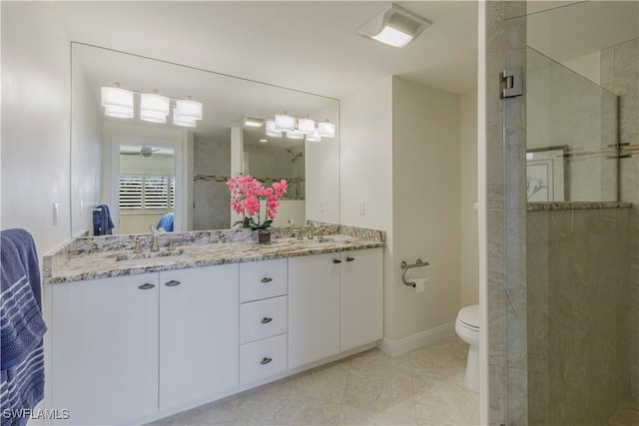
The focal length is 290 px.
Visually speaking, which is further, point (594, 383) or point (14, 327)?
point (594, 383)

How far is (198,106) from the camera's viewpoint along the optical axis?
7.39ft

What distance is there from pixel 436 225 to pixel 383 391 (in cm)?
144

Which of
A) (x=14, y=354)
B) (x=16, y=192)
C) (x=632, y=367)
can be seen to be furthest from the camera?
(x=632, y=367)

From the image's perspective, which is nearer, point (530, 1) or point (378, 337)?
point (530, 1)

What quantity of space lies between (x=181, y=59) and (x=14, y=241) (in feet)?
5.47

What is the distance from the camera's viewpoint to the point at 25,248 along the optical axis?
2.91 feet

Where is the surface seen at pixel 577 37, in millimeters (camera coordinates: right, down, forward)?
(1449, -987, 1649)

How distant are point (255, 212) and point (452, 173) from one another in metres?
1.86

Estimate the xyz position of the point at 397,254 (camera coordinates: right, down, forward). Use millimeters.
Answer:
(644, 345, 2414)

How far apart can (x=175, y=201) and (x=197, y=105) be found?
75 centimetres

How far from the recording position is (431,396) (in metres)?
1.88

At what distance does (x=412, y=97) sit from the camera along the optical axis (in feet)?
8.20

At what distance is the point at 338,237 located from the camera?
2729mm

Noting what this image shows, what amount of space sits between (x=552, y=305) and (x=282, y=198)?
6.68 ft

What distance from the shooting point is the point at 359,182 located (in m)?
2.70

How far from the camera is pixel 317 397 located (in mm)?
1862

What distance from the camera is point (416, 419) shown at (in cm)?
168

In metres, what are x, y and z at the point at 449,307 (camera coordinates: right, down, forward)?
(1.23, 0.90, 2.77)

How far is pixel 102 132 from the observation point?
204cm

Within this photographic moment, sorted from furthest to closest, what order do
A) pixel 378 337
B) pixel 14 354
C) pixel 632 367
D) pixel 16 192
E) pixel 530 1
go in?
pixel 378 337
pixel 632 367
pixel 530 1
pixel 16 192
pixel 14 354

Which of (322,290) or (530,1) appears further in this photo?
(322,290)

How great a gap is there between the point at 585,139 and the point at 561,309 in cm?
97
